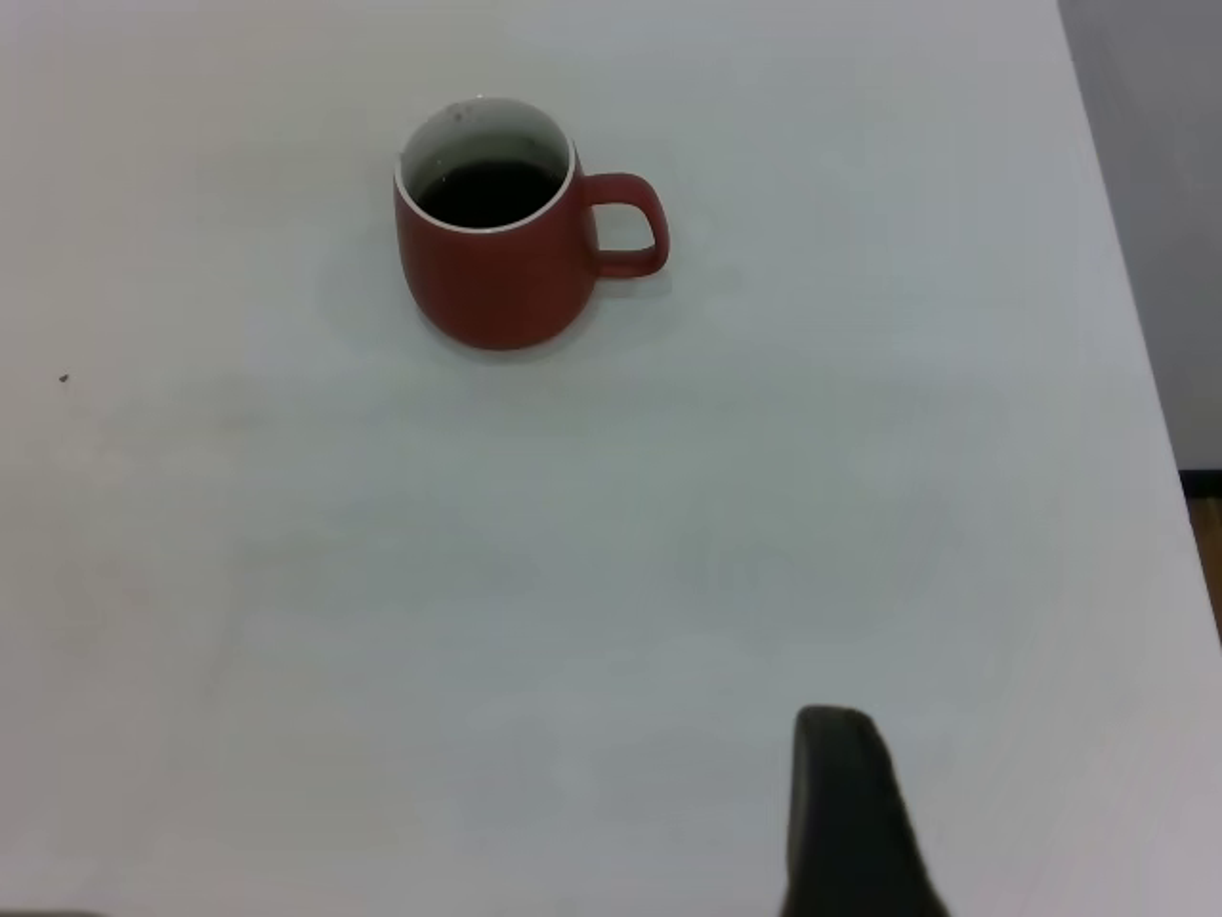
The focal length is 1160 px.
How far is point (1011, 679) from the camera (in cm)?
49.1
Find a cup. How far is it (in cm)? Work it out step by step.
Pixel: (501, 232)
Opposite edges: (446, 107), (578, 315)
Span in the image = √((578 - 446)² + (315 - 107)²) = 246 px
Actual span ≈ 11.3 cm
Distance = focal length · actual span / span in the image = 1160 · 11.3 / 246 = 53.3 cm
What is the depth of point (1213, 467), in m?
1.387
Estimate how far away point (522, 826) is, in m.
0.460
